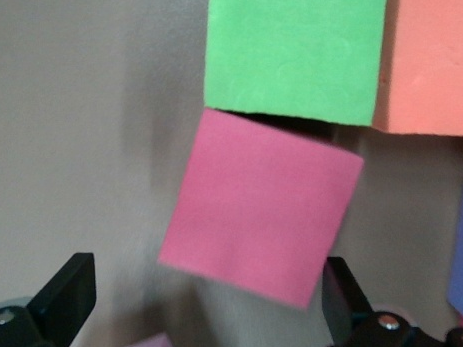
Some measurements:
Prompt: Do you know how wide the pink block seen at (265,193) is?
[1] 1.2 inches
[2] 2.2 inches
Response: 2

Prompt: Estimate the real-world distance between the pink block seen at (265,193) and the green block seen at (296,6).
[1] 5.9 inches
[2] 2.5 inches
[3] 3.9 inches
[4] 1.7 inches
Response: 2

